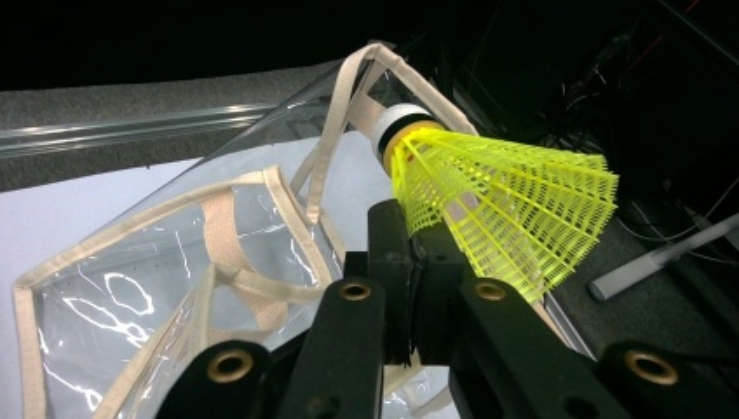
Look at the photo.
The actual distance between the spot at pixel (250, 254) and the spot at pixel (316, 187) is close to 0.11 meters.
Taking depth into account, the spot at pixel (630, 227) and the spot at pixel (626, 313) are 0.38 meters apart.
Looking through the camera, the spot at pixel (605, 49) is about 1.40 meters away.
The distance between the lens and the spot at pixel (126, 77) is 1.04 meters.
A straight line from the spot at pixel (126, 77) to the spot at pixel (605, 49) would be 1.61 meters long.
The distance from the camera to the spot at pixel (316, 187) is 0.29 meters.
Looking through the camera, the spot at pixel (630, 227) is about 1.45 meters away.
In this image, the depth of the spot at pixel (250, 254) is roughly 0.35 meters.
